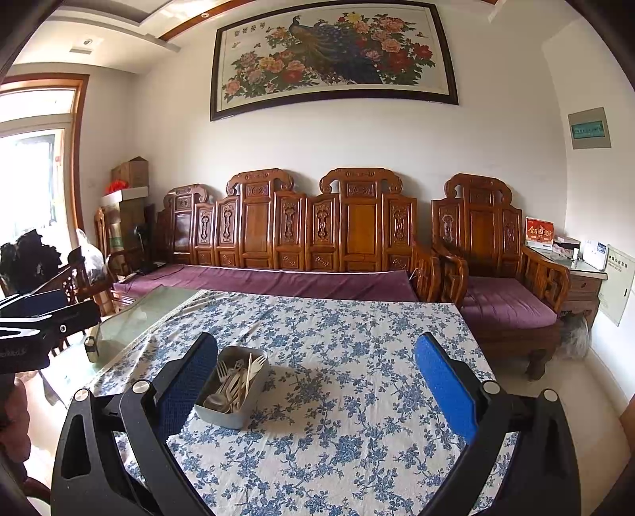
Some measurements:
The estimated depth of point 260,73 from the camera is 1.34 meters.
Of point 479,399 and point 450,128, nearest the camera position is point 479,399.
A straight line from point 479,399 to point 406,71 would be 1.80 meters long.
